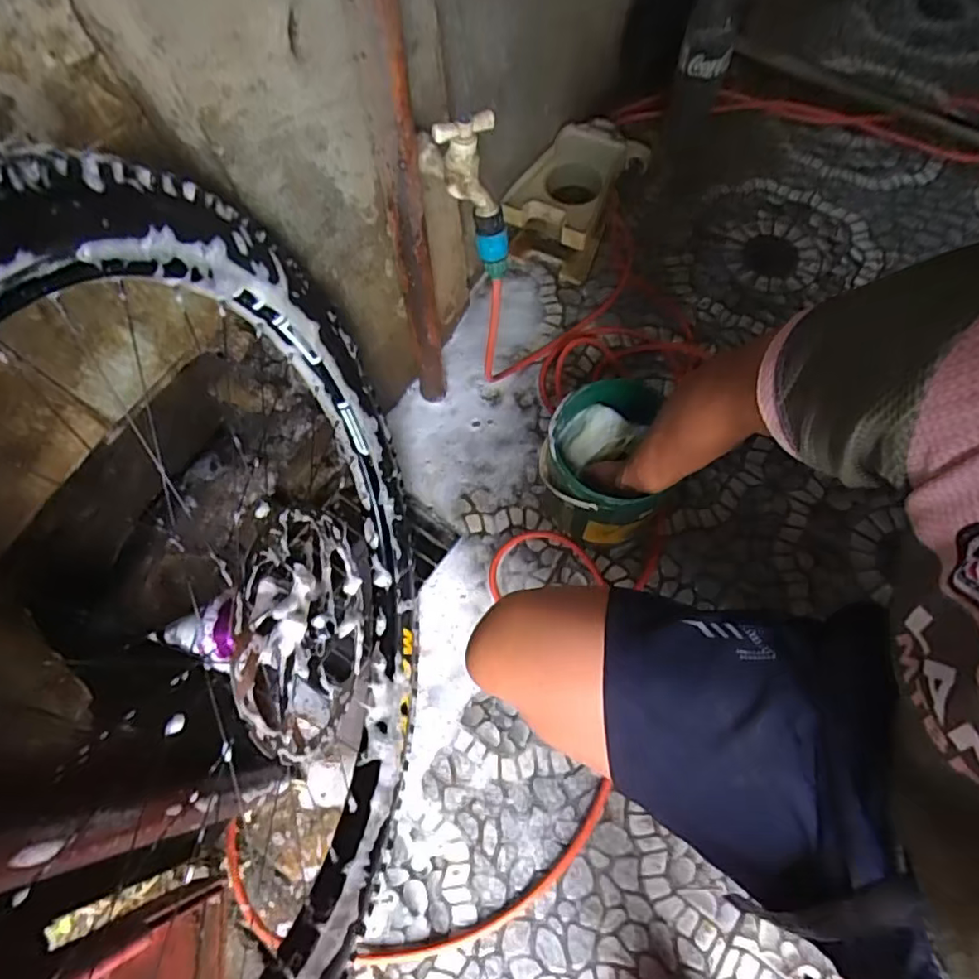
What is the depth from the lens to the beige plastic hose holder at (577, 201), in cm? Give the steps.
Opposite edges: (606, 121), (536, 252)
True size parallel to the image plane ≈ 26.2 cm
Size in pixels = √((606 − 536)² + (252 − 121)²) = 149 px
Focal length ≈ 580 px
Depth = focal length × true size ÷ size in pixels = 580 × 26.2 ÷ 149 = 102.0 cm
